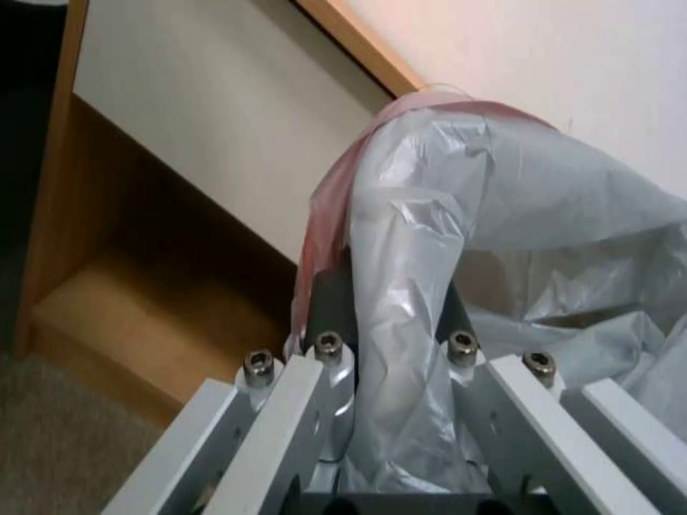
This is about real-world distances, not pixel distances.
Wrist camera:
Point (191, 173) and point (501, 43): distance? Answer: 49.8 centimetres
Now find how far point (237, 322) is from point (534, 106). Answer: 55.4 centimetres
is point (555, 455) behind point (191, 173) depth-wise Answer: no
